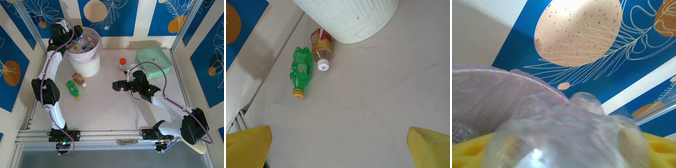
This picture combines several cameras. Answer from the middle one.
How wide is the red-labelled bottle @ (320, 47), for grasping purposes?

6.0 cm

